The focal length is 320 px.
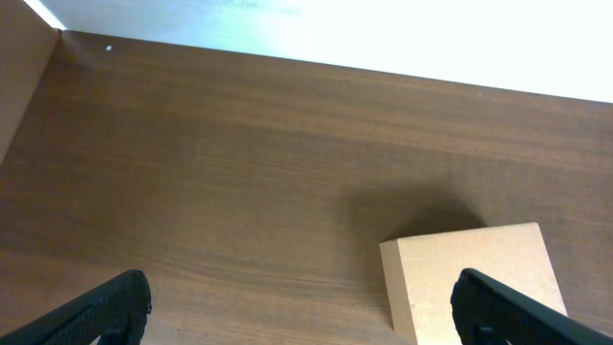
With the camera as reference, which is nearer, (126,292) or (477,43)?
(126,292)

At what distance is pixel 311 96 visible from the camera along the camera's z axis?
59.0 centimetres

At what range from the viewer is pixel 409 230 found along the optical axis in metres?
0.521

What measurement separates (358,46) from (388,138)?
0.171m

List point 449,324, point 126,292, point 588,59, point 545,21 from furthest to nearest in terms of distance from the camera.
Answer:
1. point 588,59
2. point 545,21
3. point 449,324
4. point 126,292

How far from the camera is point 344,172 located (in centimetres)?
54.8

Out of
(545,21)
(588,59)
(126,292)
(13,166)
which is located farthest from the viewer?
(13,166)

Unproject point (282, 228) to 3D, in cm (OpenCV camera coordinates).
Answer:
(-4.0, 9.1, 51.6)

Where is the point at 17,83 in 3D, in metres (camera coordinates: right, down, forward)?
(-0.510, -0.156, 0.551)

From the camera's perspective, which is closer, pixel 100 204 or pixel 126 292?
pixel 126 292

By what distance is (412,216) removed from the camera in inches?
20.76

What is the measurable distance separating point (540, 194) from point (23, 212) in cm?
87.9

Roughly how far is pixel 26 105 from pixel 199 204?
37.9cm

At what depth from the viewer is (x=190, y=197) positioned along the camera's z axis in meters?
0.528

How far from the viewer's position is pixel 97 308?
0.071 m

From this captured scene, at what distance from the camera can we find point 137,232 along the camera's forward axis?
0.510 m

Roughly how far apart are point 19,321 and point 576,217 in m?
0.909

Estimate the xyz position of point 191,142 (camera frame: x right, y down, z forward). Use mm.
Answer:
(-205, -52, 558)

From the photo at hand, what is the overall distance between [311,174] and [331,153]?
54 mm

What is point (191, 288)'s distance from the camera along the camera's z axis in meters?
0.486

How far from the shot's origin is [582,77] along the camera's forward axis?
54.4cm

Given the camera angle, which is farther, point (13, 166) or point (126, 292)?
point (13, 166)

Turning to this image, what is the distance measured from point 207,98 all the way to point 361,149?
0.299 meters
